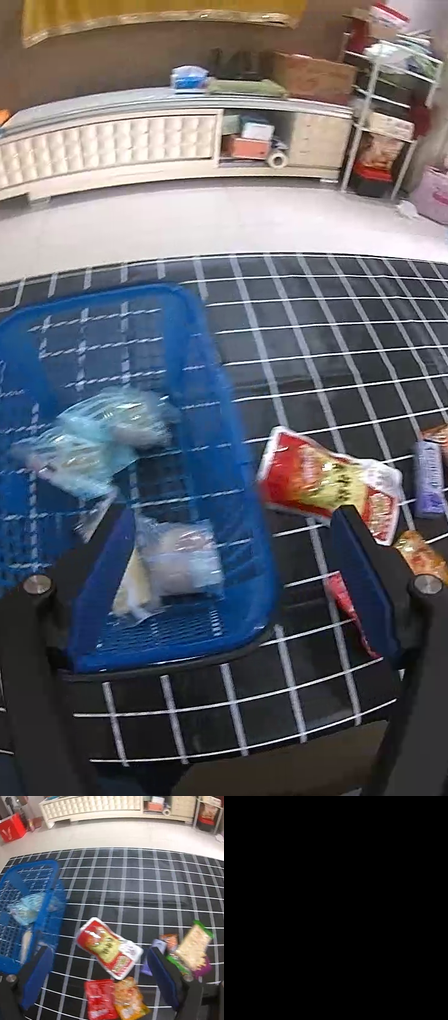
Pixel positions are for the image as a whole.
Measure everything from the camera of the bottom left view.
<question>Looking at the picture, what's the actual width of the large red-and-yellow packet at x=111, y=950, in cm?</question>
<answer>7.3 cm</answer>
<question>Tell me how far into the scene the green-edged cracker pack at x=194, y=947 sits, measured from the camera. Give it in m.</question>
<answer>0.258 m</answer>
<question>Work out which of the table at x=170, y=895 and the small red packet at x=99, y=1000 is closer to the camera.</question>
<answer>The small red packet</answer>
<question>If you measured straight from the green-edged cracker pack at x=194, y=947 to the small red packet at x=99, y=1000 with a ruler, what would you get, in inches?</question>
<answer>9.1 in</answer>
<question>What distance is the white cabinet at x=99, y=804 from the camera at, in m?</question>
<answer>1.251 m</answer>
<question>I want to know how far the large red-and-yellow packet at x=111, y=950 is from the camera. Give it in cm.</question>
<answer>29.9 cm</answer>
